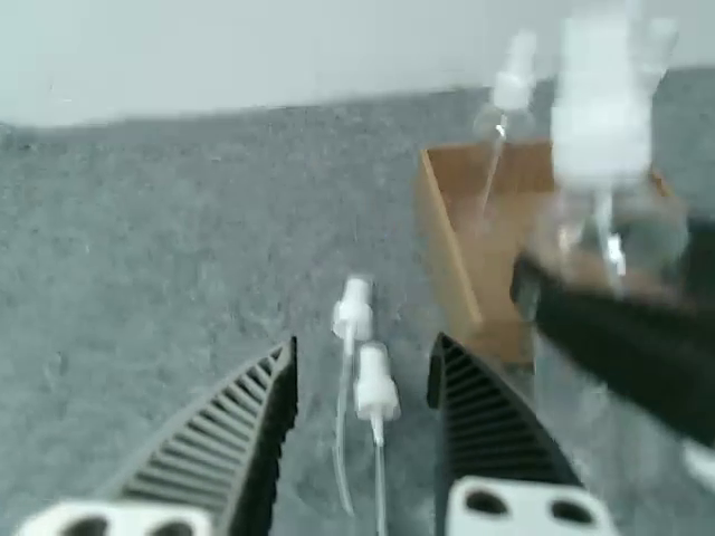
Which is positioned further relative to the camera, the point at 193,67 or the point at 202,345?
the point at 193,67

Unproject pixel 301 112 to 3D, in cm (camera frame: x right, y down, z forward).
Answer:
(-4.5, -13.2, 41.1)

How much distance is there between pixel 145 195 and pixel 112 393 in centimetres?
14.5

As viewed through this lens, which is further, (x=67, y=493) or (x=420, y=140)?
(x=420, y=140)

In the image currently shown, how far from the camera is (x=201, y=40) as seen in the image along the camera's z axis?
15.59 inches

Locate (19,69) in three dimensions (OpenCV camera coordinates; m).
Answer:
(-0.259, -0.157, 0.386)

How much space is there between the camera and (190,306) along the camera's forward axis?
0.301 metres

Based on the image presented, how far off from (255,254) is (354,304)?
79mm

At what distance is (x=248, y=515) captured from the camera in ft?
0.267

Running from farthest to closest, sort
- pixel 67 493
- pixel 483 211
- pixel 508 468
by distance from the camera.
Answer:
pixel 483 211
pixel 67 493
pixel 508 468

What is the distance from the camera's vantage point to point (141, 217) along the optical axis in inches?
13.49

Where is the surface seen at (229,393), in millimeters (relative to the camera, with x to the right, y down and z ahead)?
(-26, 25, 104)

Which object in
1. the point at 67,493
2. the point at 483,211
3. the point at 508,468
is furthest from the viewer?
the point at 483,211

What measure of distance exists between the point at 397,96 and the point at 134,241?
0.786 ft

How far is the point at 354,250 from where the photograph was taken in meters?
0.324

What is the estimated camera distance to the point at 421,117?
15.93 inches

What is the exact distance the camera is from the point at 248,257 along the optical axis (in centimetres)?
32.1

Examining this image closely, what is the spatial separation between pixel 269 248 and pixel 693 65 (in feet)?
1.440

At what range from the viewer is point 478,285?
0.318 meters

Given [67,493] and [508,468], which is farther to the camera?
[67,493]

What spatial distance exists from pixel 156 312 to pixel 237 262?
2.19 inches

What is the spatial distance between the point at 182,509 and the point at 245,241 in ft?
0.869

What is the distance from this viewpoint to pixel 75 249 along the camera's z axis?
327mm
